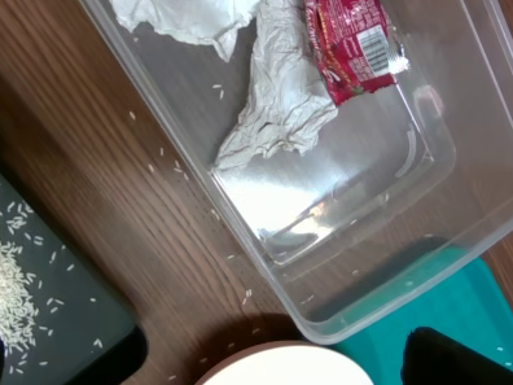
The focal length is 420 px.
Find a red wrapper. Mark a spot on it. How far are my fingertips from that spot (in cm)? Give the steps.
Where the fingertips would meet: at (200, 343), depth: about 9.5 cm
Red wrapper: at (349, 23), depth: about 28.3 cm
Forward = object depth - fingertip depth = 28.3 - 9.5 = 18.8 cm
Right of the fingertips: about 9.8 cm
Down from the fingertips: about -14.9 cm
Total distance = sqrt(forward^2 + right^2 + down^2) = sqrt(18.8^2 + 9.8^2 + (-14.9)^2) = 25.9 cm
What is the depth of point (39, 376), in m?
0.337
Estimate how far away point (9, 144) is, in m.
0.303
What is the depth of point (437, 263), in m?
0.263
